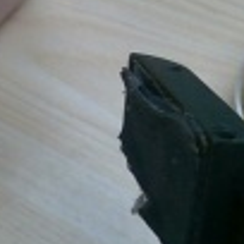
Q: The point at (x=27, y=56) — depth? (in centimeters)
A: Somewhere near 19.8 cm.
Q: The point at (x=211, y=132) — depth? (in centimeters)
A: Somewhere near 7.6 cm.
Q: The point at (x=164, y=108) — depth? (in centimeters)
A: Somewhere near 8.5 cm.
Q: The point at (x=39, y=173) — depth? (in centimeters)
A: Somewhere near 17.3 cm.
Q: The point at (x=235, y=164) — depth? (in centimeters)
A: Somewhere near 7.7 cm.
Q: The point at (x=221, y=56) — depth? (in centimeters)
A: Somewhere near 21.1 cm.
